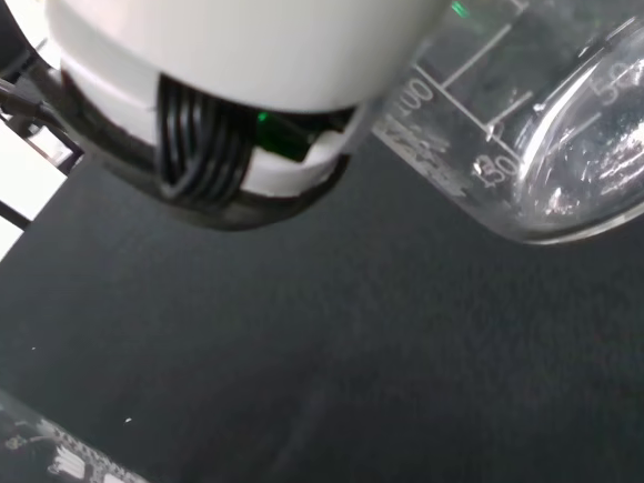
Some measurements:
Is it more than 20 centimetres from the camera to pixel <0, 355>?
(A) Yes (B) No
A
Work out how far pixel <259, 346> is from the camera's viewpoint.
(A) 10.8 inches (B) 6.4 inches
A
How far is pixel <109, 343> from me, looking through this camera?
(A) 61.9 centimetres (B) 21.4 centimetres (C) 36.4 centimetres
C
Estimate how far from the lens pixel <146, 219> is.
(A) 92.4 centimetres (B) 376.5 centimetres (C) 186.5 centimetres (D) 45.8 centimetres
D
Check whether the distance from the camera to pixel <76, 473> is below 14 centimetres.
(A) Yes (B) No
B
